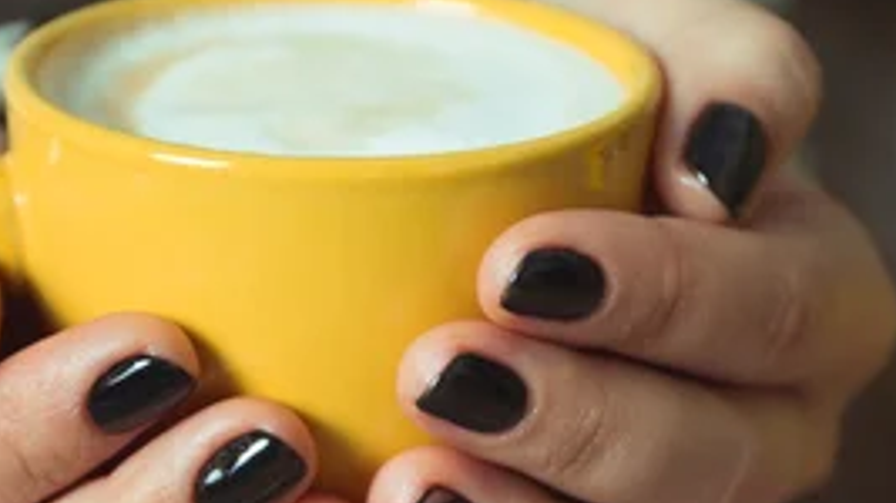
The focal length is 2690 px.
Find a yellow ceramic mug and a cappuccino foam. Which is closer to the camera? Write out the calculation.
Yellow ceramic mug: at (243, 222), depth ≈ 36.1 cm
Cappuccino foam: at (330, 78), depth ≈ 40.5 cm
Comparison: 36.1 < 40.5
Closer: yellow ceramic mug
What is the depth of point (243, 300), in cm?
36.8
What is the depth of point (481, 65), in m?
0.41
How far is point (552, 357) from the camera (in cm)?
38.6
